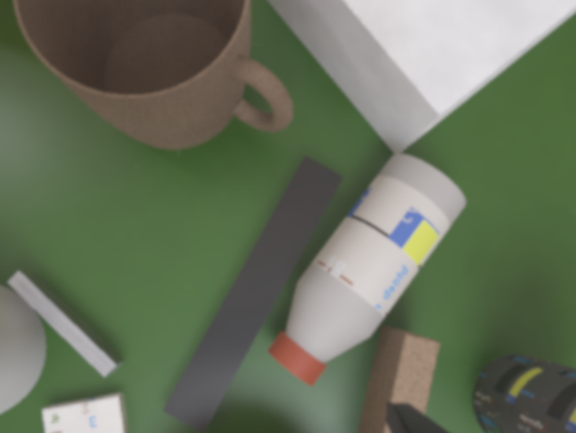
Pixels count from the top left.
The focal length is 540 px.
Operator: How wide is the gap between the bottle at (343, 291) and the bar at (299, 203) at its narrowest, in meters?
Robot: 0.009
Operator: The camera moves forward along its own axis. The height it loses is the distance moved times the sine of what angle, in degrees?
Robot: 82
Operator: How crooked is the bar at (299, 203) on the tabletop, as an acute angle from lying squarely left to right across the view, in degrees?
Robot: 61
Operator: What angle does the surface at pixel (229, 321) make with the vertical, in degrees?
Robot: 90
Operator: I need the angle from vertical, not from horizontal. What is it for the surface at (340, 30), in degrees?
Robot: 0
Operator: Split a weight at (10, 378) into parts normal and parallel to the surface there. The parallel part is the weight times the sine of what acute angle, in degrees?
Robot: 89
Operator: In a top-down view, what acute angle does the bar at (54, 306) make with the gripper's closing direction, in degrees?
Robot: 43
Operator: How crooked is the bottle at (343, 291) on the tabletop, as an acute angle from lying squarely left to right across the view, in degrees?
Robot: 53
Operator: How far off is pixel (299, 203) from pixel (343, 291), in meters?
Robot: 0.065
